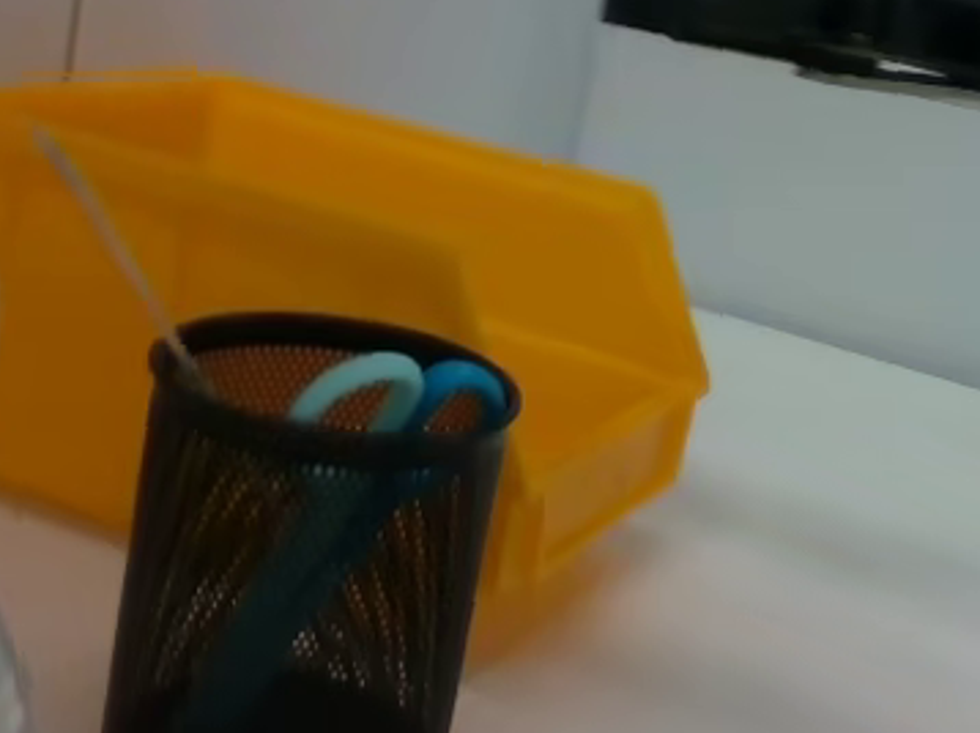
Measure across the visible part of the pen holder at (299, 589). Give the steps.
Actual size ≈ 7.5 cm
Opposite edges: (128, 574), (470, 618)
Size in the image = sqrt((470 - 128)^2 + (618 - 574)^2) = 345 px
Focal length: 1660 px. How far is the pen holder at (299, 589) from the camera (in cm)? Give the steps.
Depth = focal length * actual size / size in the image = 1660 * 7.5 / 345 = 36.1 cm
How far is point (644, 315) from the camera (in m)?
0.57
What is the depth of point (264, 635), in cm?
35.5
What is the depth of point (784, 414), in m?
0.76
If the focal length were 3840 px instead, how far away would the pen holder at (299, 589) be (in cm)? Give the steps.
Depth = focal length * actual size / size in the image = 3840 * 7.5 / 345 = 83.5 cm
